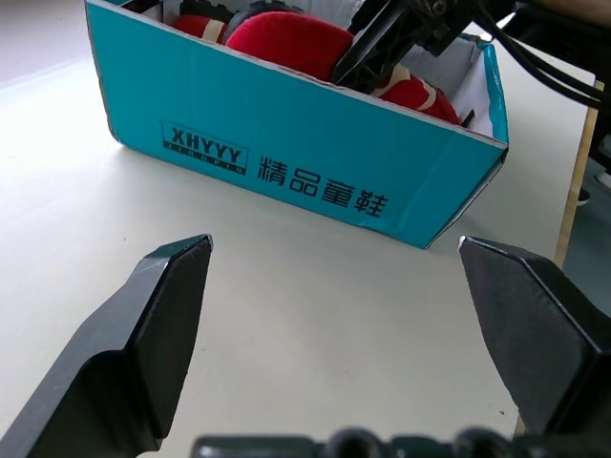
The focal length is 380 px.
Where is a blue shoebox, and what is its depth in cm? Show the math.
Pixel: (285, 172)
Edges: (103, 98), (504, 151)
Size in the image = sqrt((504 - 103)^2 + (151 - 98)^2) = 404 px
Physical size: about 21.7 cm
Depth = focal length * physical size / size in the image = 380 * 21.7 / 404 = 20.4 cm
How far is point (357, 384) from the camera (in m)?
0.172
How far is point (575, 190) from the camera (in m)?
0.328
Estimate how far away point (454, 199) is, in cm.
20.2
